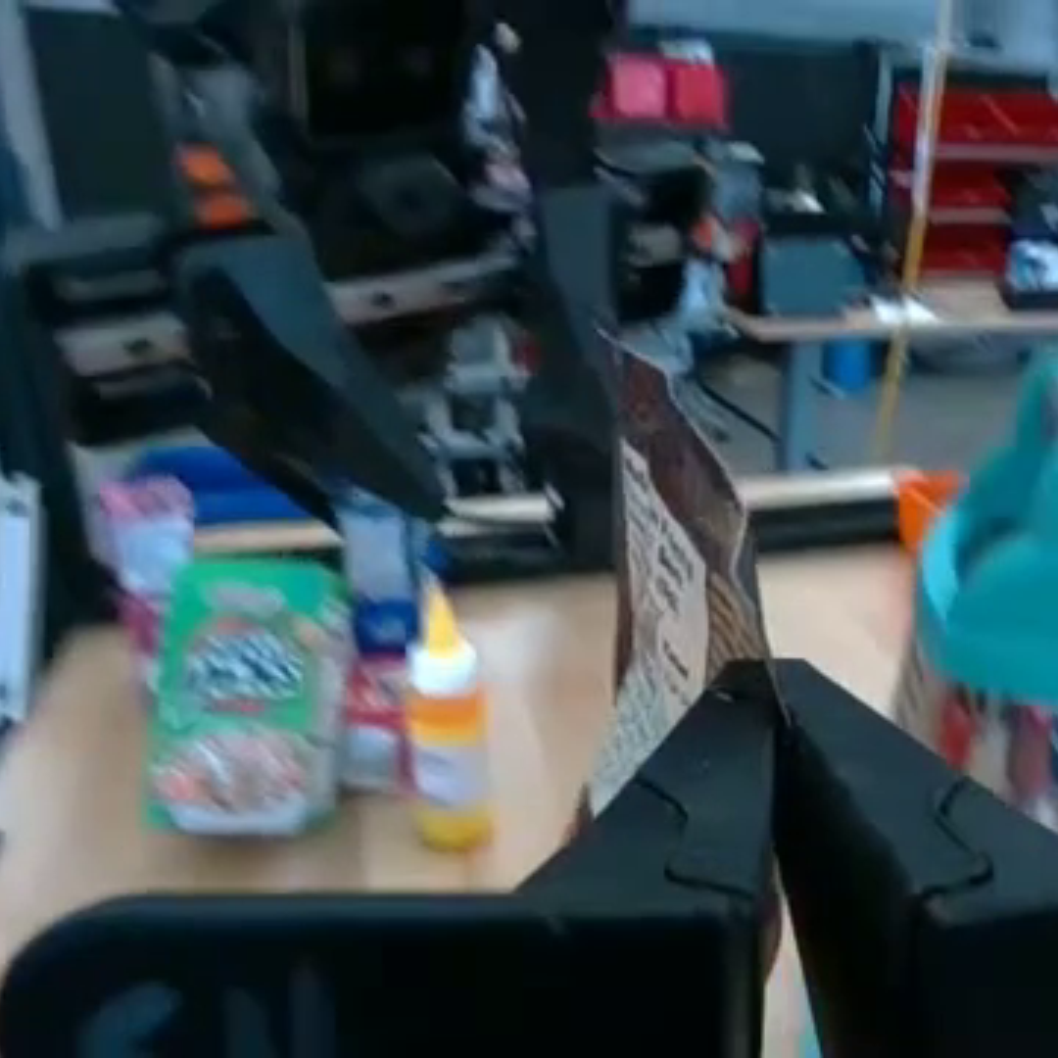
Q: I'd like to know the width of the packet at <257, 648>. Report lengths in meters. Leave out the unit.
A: 0.078
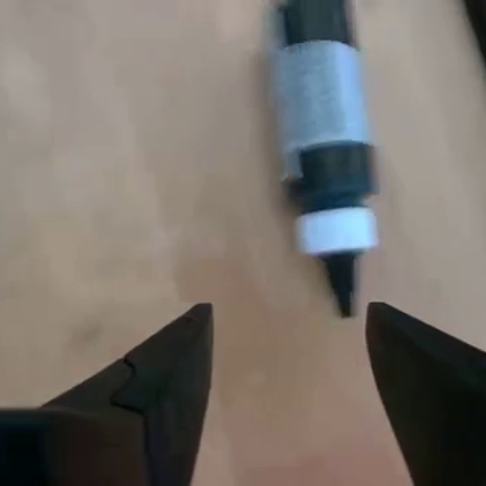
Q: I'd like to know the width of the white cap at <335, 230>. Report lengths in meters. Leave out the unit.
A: 0.015
